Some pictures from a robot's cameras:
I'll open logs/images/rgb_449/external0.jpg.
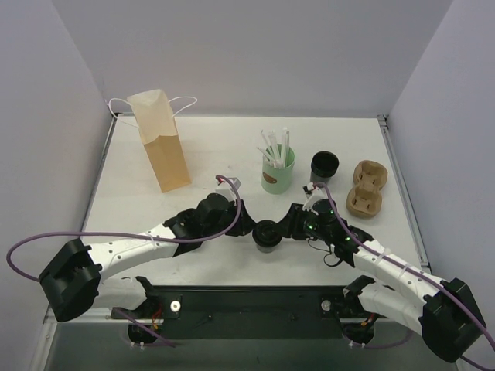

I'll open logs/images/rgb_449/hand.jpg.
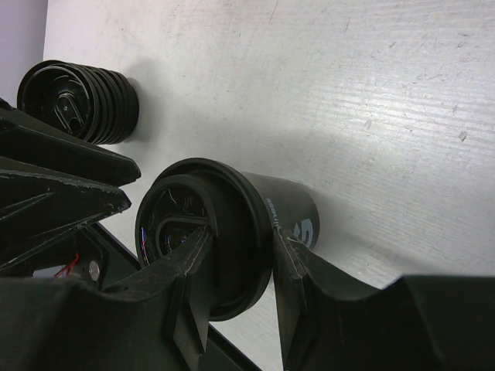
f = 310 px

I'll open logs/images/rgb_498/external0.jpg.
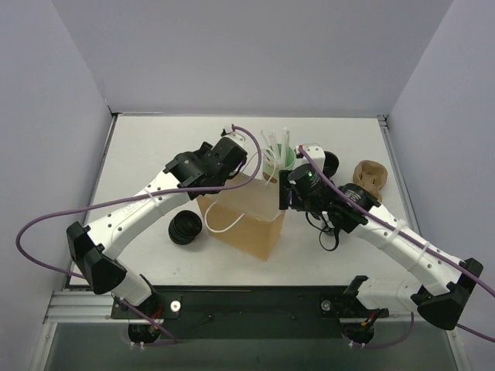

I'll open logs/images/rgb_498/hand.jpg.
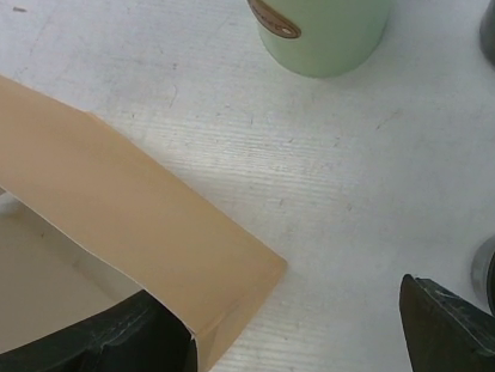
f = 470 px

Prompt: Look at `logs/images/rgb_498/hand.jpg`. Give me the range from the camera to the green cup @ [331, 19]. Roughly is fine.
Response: 28 centimeters.

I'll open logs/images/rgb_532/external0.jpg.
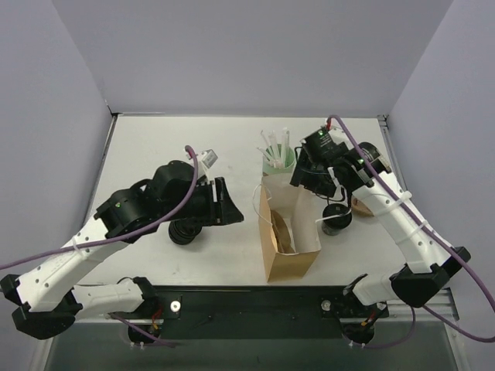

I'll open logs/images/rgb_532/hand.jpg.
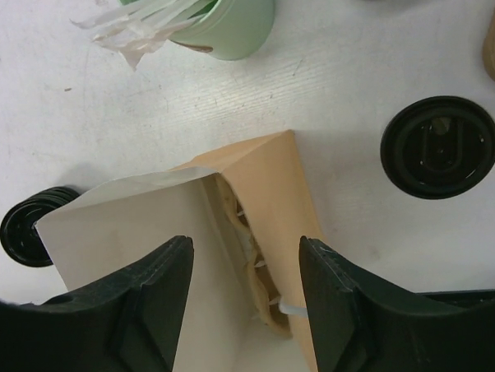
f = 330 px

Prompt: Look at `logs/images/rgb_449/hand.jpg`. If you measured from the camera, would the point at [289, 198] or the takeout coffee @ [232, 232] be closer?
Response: The takeout coffee @ [232, 232].

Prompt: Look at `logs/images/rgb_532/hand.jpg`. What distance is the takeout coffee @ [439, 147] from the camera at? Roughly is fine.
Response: 27 centimeters.

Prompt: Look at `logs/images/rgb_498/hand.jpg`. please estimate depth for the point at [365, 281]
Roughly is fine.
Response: 36 centimeters.

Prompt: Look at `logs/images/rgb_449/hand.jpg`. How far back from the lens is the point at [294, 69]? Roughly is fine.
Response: 24 centimeters.

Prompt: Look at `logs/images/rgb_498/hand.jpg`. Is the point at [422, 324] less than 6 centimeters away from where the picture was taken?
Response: No.

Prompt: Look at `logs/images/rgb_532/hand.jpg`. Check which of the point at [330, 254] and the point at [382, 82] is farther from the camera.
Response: The point at [382, 82].

